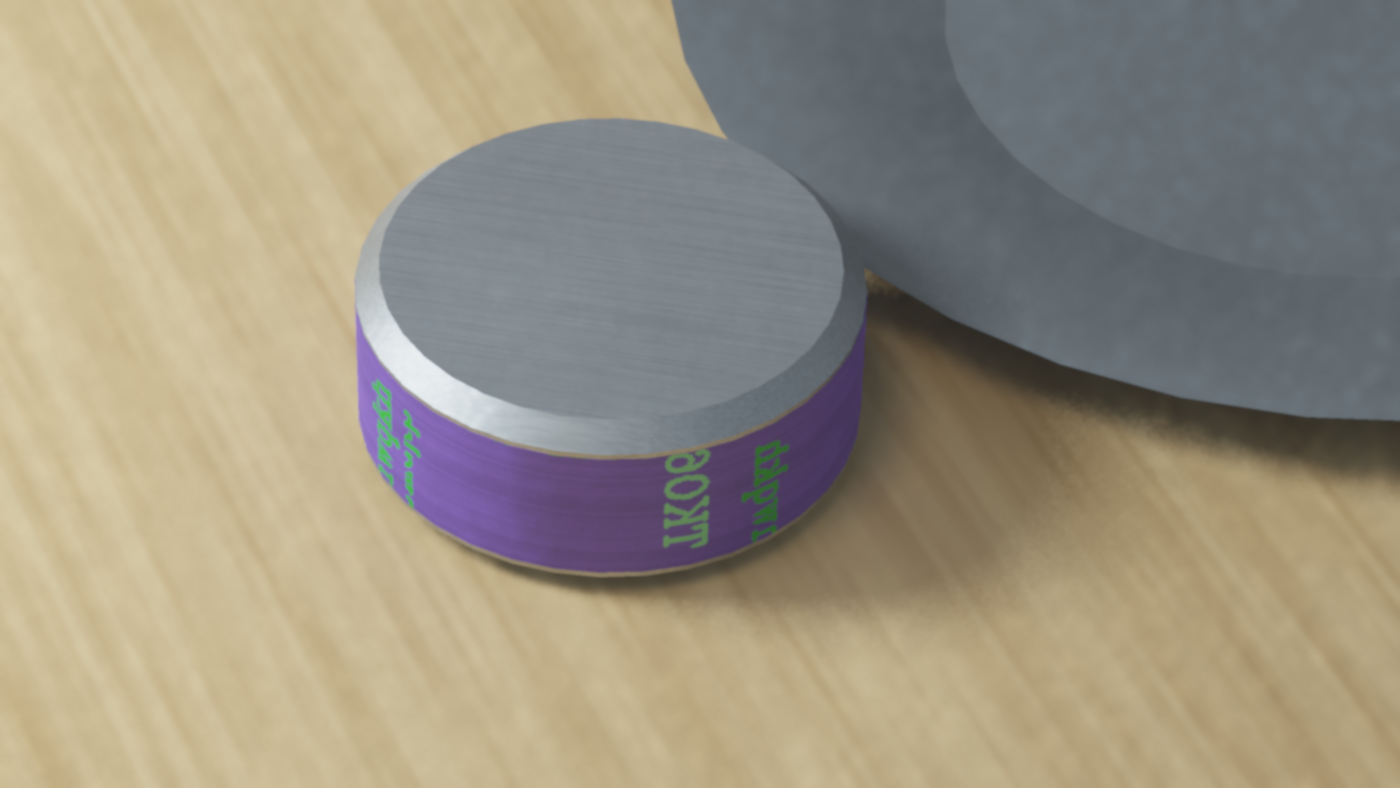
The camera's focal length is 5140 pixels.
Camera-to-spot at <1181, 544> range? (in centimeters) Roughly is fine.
85 centimetres

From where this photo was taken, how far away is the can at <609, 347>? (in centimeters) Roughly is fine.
83 centimetres

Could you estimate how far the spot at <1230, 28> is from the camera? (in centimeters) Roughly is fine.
95 centimetres

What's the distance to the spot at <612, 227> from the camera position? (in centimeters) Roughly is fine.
86 centimetres

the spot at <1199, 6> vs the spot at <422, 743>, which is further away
The spot at <1199, 6>

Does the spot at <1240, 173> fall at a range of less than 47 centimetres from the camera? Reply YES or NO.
NO

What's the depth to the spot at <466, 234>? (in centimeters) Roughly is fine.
85 centimetres

